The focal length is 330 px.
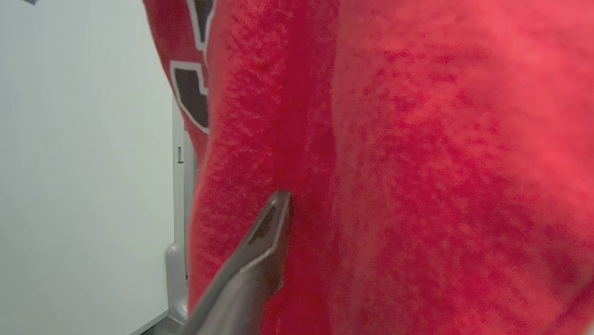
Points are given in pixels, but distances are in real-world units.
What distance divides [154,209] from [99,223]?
0.353 feet

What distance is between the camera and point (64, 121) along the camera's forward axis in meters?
0.502

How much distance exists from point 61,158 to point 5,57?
0.152 metres

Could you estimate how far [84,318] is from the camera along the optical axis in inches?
23.75

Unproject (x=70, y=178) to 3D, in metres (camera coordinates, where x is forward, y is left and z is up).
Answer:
(0.527, 0.348, -0.017)

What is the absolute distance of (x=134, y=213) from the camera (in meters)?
0.642

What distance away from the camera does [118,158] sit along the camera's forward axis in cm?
58.8

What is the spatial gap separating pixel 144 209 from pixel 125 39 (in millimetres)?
310

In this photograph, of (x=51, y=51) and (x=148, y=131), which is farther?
(x=148, y=131)

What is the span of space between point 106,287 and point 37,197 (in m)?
0.225

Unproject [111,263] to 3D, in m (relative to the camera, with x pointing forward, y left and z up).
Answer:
(0.625, 0.343, -0.178)

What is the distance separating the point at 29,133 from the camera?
46.7cm

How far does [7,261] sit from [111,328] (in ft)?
0.847

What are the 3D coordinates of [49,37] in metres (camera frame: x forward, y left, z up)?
(0.458, 0.332, 0.174)

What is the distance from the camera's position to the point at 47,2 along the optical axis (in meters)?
0.446

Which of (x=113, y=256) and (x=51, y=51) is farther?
(x=113, y=256)

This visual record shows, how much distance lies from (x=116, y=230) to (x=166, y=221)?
10.9cm

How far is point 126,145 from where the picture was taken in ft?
1.949

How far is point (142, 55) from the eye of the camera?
0.574 m

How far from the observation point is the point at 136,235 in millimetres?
656
